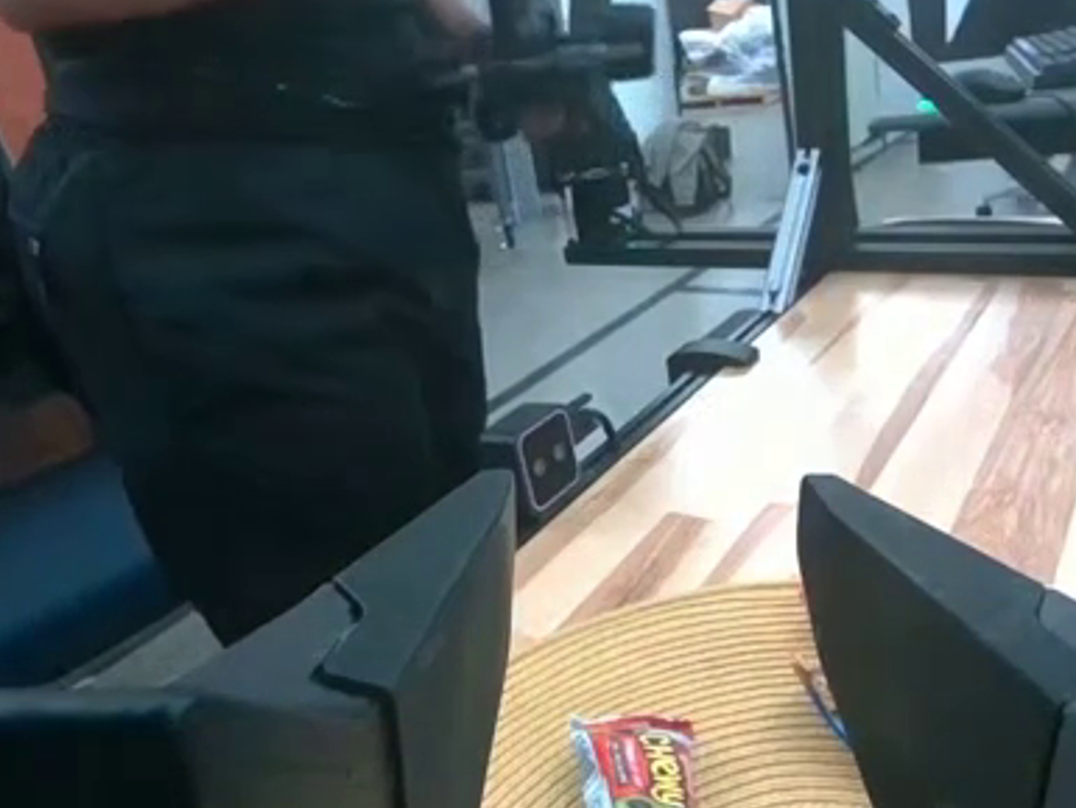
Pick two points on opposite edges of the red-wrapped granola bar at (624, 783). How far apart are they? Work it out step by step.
Actual size ≈ 3.3 cm
Endpoints: (584, 787), (692, 778)
Size in the image = √((692 − 584)² + (787 − 778)²) = 108 px
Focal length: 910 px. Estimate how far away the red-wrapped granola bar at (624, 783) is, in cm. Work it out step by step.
Distance from the camera = focal length × actual size / size in the image = 910 × 3.3 / 108 = 27.8 cm
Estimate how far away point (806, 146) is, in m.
0.78
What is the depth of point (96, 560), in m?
1.14
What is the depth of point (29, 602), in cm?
106.3
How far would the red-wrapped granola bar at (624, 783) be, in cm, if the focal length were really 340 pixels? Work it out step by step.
Distance from the camera = focal length × actual size / size in the image = 340 × 3.3 / 108 = 10.4 cm
